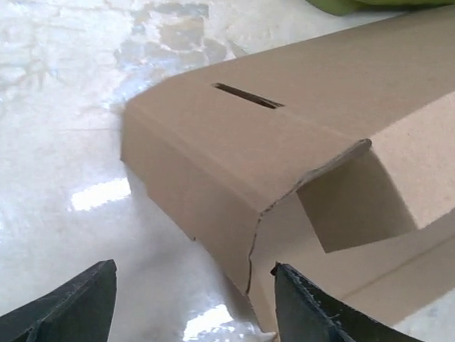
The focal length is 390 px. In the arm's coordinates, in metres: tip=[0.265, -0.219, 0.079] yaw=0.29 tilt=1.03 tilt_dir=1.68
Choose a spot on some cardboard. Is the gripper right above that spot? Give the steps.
Cardboard: pixel (343, 155)
Spot straight below the gripper: (164, 272)
Gap right in the image: about 0.029 m
Gap up in the image: about 0.033 m
Image right, in the arm's axes = (cos(yaw), sin(yaw)) = (cos(0.29), sin(0.29)) = (0.958, 0.286)
Image up, in the arm's axes = (-sin(yaw), cos(yaw)) = (-0.286, 0.958)
Move = gap right * image right + gap up * image up = 0.029 * (0.958, 0.286) + 0.033 * (-0.286, 0.958) = (0.018, 0.040) m
Target = tip + move = (0.265, -0.219) + (0.018, 0.040) = (0.283, -0.179) m
Distance to move = sqrt(0.018^2 + 0.040^2) = 0.044 m
Lined up (within 0.02 m)? 0.044 >= 0.02, so no
